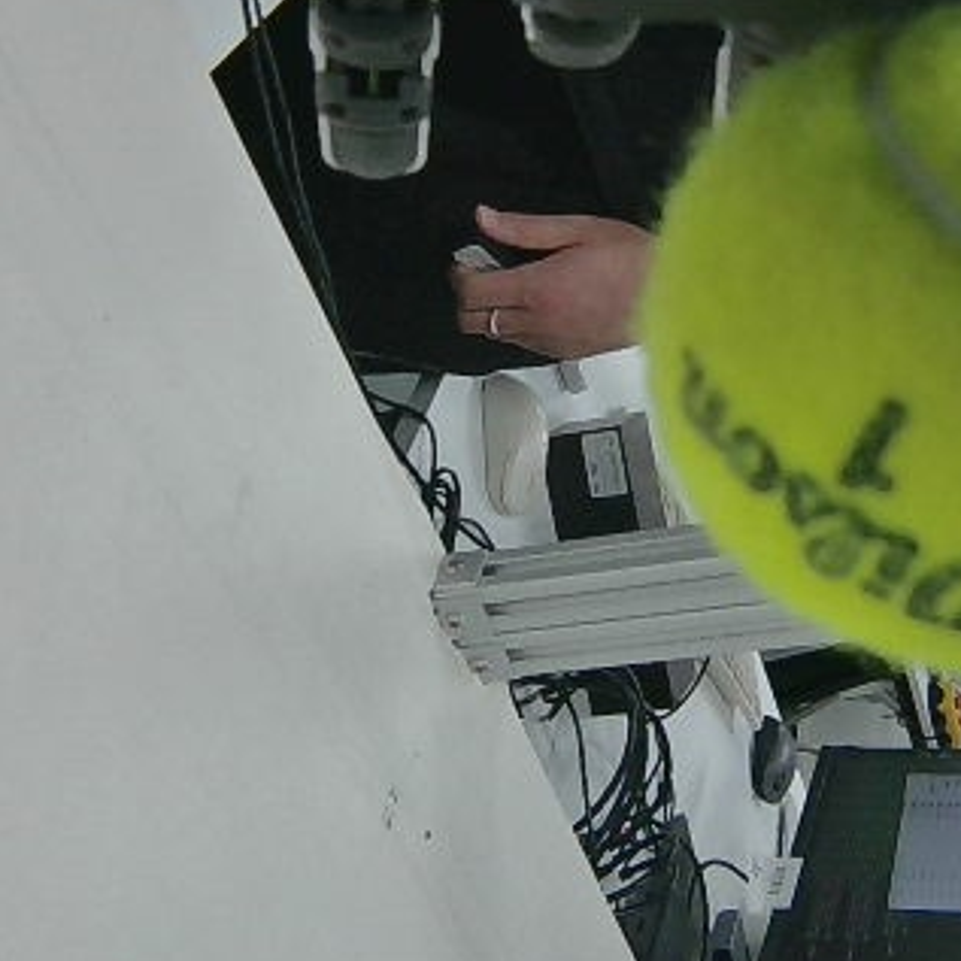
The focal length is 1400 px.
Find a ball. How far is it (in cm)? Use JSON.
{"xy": [895, 356], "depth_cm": 10.6}
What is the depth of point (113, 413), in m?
0.493
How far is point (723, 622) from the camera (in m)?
0.677
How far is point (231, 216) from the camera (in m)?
0.585
